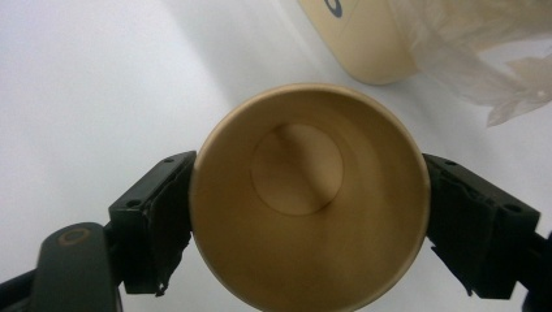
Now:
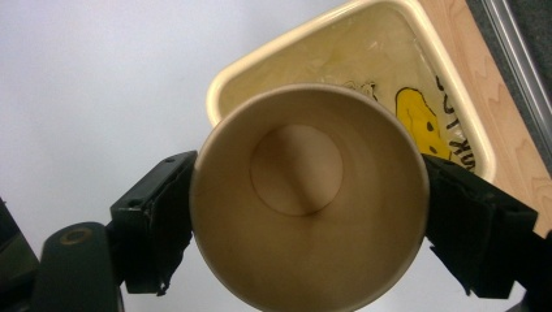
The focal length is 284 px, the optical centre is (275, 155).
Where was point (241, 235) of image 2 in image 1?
moved
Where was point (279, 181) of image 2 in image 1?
moved
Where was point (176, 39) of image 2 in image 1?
out of view
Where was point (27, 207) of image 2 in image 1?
out of view
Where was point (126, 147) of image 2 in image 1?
out of view
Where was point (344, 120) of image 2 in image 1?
on the gripper
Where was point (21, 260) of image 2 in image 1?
out of view
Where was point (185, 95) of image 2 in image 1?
out of view
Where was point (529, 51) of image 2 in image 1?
out of view
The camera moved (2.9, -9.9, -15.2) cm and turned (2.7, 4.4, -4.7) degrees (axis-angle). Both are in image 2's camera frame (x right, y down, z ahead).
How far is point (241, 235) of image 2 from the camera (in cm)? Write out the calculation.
Match in image 1: it moved, so can't triangulate
Depth by eye ~ 10.5 cm
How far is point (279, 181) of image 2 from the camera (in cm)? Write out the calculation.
Match in image 1: it moved, so can't triangulate
Depth by eye ~ 15.9 cm
